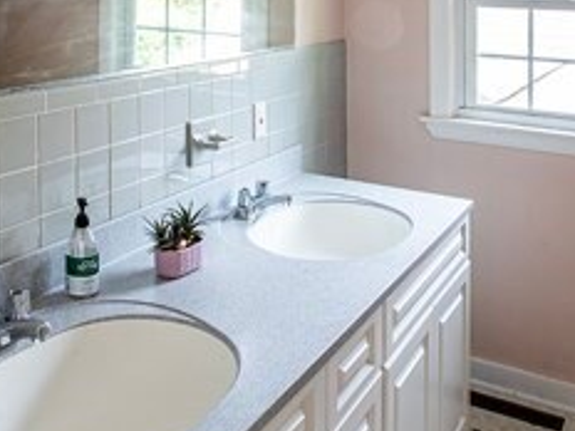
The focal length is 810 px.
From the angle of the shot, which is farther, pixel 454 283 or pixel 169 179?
pixel 454 283

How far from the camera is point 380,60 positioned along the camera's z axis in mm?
3167

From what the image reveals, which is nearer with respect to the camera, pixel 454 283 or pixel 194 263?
pixel 194 263

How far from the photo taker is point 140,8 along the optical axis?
1.98 meters

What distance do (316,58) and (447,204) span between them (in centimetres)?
76

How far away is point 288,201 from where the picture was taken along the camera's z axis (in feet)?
8.28

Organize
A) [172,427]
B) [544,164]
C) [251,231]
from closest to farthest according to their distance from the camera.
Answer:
[172,427] → [251,231] → [544,164]

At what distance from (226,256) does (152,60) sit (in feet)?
1.77

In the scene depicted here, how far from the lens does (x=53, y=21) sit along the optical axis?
5.60 ft

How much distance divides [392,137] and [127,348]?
5.98ft

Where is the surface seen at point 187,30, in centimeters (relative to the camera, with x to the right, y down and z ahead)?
(-28, -51, 220)

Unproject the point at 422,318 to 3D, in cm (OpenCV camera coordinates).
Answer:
(34, 26, 222)

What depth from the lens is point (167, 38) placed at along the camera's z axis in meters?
2.11

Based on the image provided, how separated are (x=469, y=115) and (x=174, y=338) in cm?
187

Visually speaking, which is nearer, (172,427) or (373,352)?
(172,427)

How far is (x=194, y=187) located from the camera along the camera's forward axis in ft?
7.32

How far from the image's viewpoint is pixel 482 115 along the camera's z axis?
123 inches

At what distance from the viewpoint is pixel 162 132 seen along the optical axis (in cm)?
208

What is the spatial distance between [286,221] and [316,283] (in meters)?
0.66

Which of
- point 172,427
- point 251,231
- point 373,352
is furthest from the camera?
point 251,231

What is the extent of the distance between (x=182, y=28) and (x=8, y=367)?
42.8 inches

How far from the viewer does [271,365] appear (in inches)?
58.1

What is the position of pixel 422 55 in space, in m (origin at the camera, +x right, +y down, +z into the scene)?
(0.51, -0.61, 3.09)
